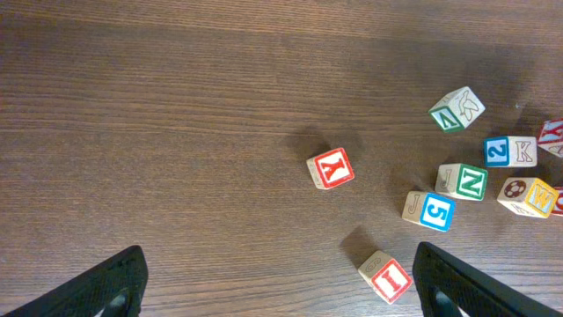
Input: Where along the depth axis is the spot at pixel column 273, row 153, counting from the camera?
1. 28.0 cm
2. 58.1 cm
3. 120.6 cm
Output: 1.
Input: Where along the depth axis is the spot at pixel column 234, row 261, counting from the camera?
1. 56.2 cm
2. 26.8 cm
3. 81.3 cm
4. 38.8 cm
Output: 2.
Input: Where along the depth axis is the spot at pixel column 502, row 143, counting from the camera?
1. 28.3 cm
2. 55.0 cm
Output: 1.
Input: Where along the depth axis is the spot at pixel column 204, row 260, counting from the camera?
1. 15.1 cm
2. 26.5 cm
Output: 2.
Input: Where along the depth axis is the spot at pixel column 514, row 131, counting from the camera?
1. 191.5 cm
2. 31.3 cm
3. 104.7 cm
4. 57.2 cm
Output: 2.
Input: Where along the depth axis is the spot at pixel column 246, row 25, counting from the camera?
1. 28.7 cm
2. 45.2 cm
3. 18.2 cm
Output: 1.
